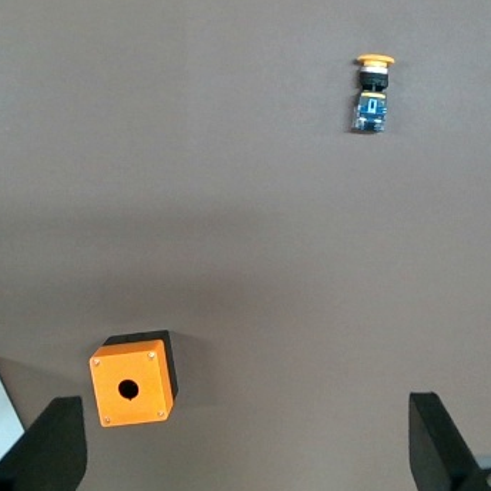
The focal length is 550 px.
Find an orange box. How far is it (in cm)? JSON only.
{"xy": [132, 368], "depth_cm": 57.4}
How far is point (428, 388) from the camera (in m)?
0.637
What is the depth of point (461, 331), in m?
0.628
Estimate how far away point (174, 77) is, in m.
0.596
